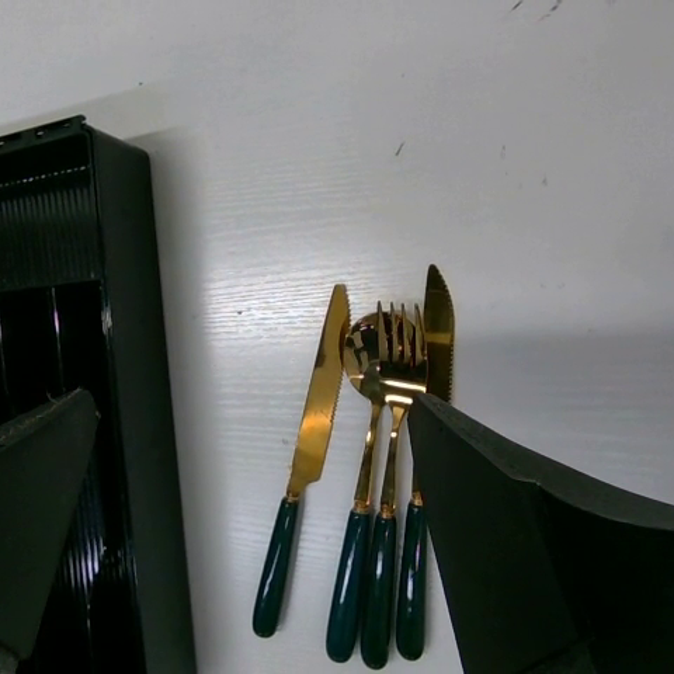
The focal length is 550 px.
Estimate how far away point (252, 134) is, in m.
0.293
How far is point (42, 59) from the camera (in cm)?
33.8
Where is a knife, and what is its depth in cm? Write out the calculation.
Position in the image: (312, 438)
Edges: (263, 637), (348, 297)
Size in pixels = sqrt((348 - 263)^2 + (637 - 297)^2) = 350 px
Real size: about 19.0 cm
Distance from the camera = focal length * real size / size in pixels = 550 * 19.0 / 350 = 29.9 cm
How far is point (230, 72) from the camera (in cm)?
29.4
